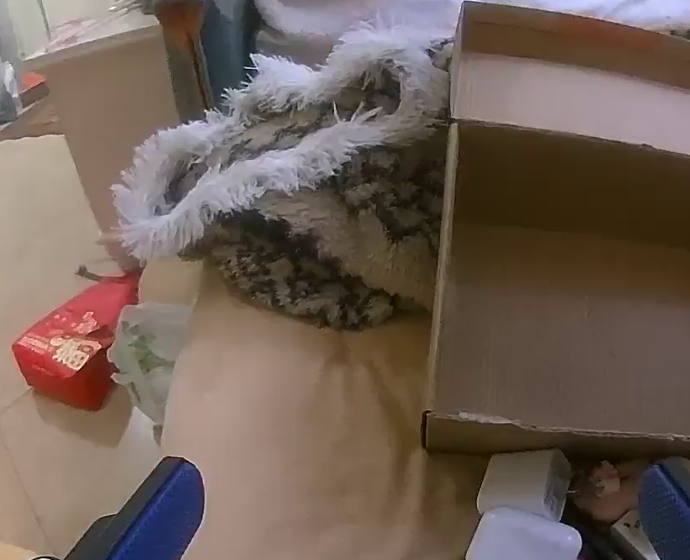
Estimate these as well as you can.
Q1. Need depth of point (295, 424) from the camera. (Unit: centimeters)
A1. 32.3 cm.

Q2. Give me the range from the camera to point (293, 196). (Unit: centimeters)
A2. 37.3 cm.

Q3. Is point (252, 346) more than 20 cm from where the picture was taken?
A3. Yes.

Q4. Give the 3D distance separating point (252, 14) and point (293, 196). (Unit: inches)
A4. 14.4 in.

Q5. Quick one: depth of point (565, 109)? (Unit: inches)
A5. 12.6 in.

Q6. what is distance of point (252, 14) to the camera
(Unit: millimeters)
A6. 595 mm.

